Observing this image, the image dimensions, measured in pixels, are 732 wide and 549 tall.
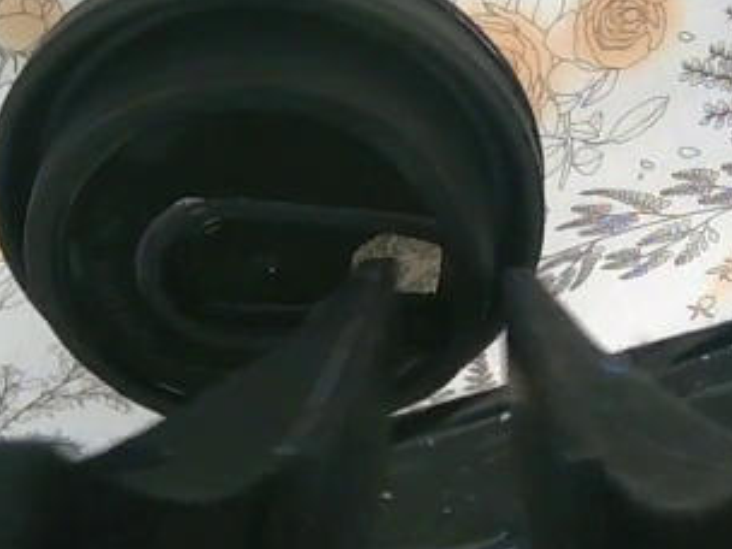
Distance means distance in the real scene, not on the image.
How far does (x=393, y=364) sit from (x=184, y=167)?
0.048 m

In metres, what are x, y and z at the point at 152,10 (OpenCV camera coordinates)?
(-0.030, -0.037, 0.131)

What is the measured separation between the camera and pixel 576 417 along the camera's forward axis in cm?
8.6

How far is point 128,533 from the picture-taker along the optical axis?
0.046 metres

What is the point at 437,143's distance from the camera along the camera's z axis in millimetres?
132

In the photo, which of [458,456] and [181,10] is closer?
[181,10]

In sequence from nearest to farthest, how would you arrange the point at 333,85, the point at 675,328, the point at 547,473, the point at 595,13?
1. the point at 547,473
2. the point at 333,85
3. the point at 595,13
4. the point at 675,328

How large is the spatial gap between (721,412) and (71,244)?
260mm

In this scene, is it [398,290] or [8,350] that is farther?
[8,350]

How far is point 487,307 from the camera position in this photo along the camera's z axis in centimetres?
15.0

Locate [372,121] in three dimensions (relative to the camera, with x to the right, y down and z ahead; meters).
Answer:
(0.001, -0.021, 0.128)

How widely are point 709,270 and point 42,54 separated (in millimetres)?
227

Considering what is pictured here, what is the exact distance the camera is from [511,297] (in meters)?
0.133

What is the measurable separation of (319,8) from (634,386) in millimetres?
68

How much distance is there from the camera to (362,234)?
0.146 m

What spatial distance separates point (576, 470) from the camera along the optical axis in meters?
0.075

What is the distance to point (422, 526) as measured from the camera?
0.350 metres

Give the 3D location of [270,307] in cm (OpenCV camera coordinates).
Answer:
(-1.5, 0.5, 15.5)

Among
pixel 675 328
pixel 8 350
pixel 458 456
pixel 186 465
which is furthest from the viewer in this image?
pixel 458 456

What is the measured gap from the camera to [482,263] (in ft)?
0.469

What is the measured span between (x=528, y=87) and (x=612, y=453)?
0.194 m

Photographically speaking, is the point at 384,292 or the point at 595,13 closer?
the point at 384,292
